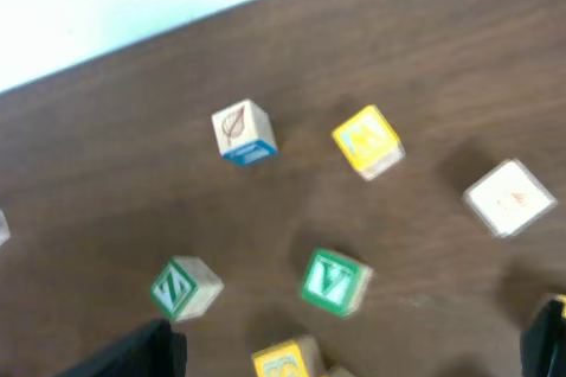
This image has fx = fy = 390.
If a robot sorting these two by position mixed up its rule and ordered them right-to-left instead of left-to-right, which comes first, the cube at (246,141) or the block at (365,136)?
the block
Someone told to hand over the right one of the block at (365,136) and the cube at (246,141), as seen in this photo, gives the block at (365,136). Was that wrong?
no
